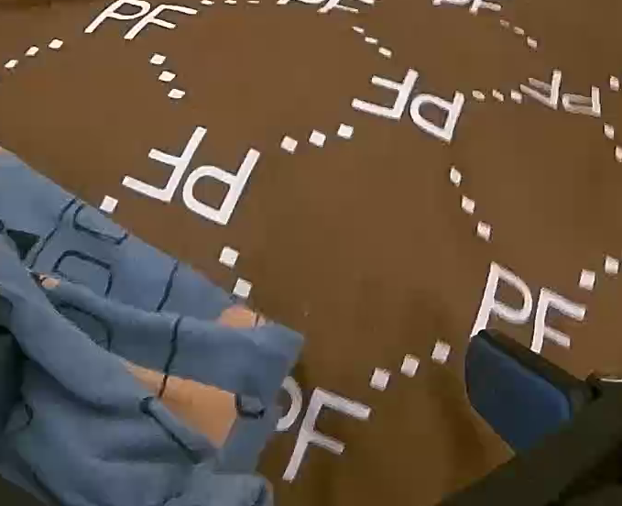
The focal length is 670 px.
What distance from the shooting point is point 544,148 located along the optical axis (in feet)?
0.713

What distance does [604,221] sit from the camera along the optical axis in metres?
0.203

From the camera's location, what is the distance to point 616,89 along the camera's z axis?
0.252 meters

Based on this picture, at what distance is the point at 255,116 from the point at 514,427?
0.125 m

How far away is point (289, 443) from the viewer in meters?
0.174

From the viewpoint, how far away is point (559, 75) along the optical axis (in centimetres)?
25.4

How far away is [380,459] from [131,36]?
15.7cm

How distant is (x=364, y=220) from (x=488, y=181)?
0.143 feet

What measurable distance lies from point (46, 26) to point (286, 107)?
0.098m

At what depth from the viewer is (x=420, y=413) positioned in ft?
0.568

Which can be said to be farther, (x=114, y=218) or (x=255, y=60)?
(x=255, y=60)

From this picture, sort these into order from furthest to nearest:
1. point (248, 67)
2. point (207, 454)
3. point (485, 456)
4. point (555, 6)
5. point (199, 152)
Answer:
point (555, 6)
point (248, 67)
point (199, 152)
point (485, 456)
point (207, 454)

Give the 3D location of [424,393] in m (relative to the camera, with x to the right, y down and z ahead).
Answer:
(0.030, 0.037, 0.174)

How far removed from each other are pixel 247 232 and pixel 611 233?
0.113 metres

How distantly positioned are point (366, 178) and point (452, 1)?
0.132m

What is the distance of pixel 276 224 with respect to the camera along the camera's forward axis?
186mm

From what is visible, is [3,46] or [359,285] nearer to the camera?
[359,285]

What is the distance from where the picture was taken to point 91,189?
0.186m

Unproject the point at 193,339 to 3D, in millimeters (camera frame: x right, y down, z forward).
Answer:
(-27, 20, 155)

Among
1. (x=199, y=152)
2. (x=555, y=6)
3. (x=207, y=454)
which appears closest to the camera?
(x=207, y=454)

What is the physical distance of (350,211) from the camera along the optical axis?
192mm

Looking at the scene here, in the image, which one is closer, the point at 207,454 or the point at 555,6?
the point at 207,454

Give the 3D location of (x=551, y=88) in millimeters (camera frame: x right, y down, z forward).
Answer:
(94, -61, 247)
